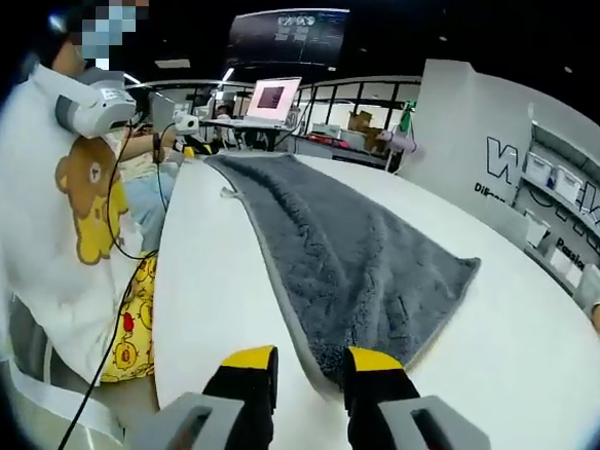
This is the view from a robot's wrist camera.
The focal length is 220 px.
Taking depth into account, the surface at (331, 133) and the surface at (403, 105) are 1580 millimetres apart.
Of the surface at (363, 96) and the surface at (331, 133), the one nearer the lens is the surface at (331, 133).
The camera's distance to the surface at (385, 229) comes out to 315 millimetres.
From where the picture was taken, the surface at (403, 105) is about 3061 millimetres away.
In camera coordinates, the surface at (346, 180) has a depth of 677 millimetres.
